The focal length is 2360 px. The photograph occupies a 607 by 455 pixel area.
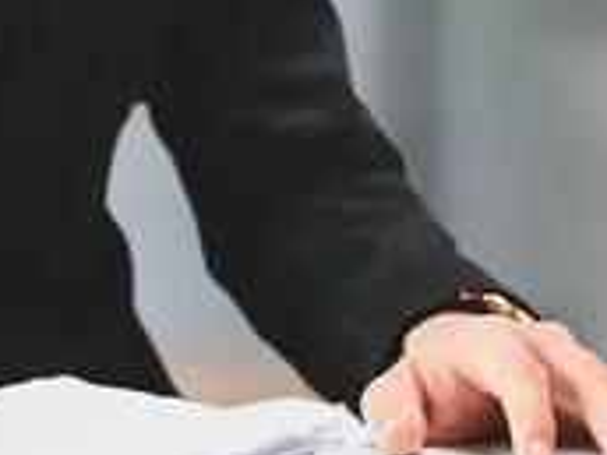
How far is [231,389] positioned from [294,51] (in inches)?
50.3

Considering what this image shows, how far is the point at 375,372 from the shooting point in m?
1.33

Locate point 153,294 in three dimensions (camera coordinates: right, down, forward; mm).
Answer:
(-174, 78, 2746)

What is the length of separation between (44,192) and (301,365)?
0.74 ft

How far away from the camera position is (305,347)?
147cm

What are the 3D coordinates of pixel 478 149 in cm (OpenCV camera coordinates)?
(22, -10, 307)

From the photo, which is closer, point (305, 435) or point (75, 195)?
point (305, 435)

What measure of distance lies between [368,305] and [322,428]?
1.35 feet

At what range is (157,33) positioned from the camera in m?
1.60

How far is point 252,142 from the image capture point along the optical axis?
1584 millimetres

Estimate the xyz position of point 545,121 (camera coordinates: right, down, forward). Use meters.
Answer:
(0.31, -0.14, 3.10)

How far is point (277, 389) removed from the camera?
2917 mm

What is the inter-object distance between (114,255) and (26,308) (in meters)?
0.08

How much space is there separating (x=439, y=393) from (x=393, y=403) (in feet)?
0.09

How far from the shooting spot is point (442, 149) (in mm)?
3058

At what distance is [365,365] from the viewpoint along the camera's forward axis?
1.36 m

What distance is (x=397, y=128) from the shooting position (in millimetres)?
3004

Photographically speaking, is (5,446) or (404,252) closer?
(5,446)

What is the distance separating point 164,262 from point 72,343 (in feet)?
3.77

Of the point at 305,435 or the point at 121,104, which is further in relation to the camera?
the point at 121,104

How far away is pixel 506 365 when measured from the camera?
1107 millimetres
